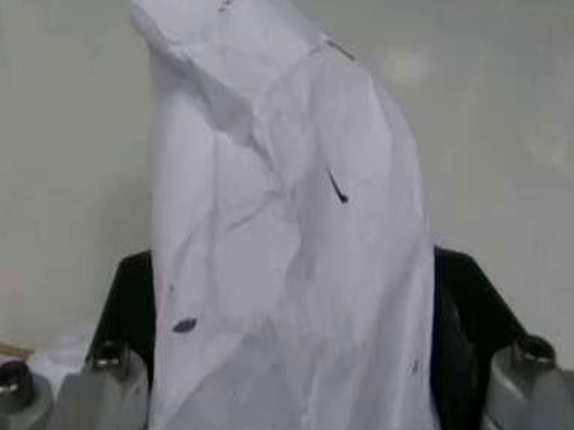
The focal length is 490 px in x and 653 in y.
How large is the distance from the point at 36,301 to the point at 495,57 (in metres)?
0.22

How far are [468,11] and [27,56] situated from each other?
236 millimetres

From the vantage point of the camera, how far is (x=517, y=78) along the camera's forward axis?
0.763 ft

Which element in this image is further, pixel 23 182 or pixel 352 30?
pixel 352 30

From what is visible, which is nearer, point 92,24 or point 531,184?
point 531,184

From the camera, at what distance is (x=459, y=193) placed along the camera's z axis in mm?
181

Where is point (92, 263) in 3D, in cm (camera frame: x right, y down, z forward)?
(-6.5, 1.2, 15.4)

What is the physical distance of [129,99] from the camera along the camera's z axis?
0.22 metres

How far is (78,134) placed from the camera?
20.0 cm

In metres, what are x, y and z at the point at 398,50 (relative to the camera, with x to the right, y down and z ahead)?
(0.054, -0.060, 0.248)

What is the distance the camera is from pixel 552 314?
148 millimetres

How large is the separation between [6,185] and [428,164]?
163mm

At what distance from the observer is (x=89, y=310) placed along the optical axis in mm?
143

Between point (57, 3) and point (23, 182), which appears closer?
point (23, 182)

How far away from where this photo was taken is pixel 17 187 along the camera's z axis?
0.18 meters

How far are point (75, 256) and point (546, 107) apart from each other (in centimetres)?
19.5

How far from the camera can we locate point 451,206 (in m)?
0.18
